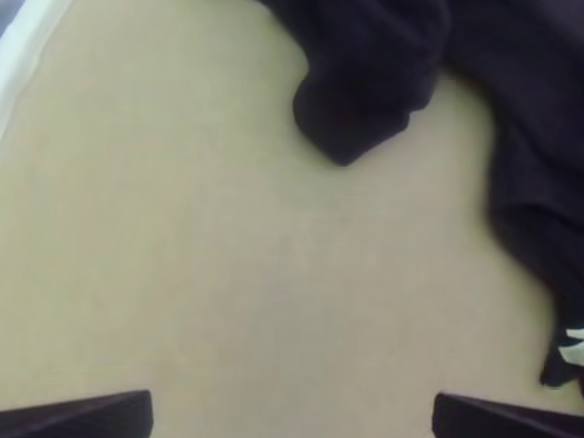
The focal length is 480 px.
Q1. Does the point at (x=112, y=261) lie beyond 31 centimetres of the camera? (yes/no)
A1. no

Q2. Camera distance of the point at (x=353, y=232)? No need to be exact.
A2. The depth is 22 centimetres.

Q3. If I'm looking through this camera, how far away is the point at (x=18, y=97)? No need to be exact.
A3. It's 21 centimetres away.

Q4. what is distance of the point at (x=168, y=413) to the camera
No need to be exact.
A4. Estimated at 20 centimetres.

